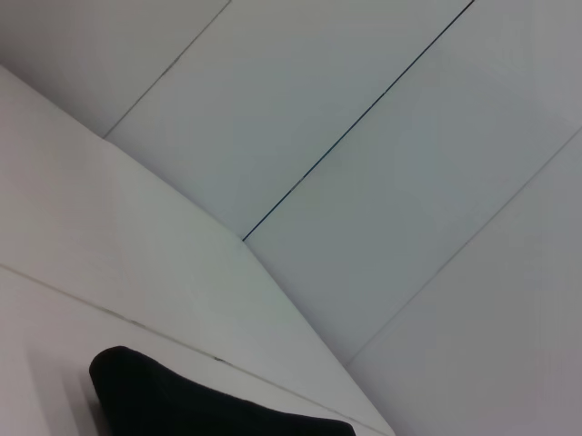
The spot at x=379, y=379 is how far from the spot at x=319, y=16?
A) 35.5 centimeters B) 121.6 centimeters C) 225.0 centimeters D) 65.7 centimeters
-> D
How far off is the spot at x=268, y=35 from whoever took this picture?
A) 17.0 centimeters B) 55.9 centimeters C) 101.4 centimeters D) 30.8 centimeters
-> C
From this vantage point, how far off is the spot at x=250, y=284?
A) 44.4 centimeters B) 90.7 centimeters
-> B
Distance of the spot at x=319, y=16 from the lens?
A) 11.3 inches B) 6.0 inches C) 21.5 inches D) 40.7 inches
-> D
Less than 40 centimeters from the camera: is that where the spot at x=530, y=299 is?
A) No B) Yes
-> A
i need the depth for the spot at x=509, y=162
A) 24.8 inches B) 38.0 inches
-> B
